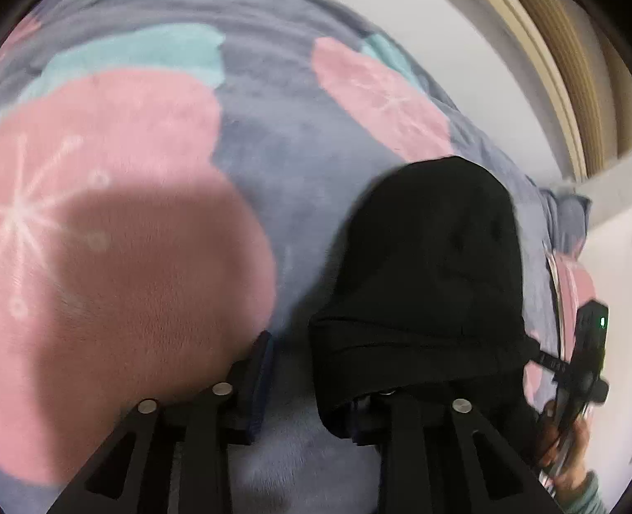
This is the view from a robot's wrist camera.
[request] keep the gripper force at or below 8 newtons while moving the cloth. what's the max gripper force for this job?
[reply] the gripper force should stay at or below 8 newtons.
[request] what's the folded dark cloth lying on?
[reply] a floral bed cover
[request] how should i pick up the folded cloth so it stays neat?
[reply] grip all the layers together and lift slowly
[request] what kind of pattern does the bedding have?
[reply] big pink flowers with white starburst centers
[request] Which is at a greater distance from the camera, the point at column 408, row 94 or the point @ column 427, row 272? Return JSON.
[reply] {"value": "point at column 408, row 94"}
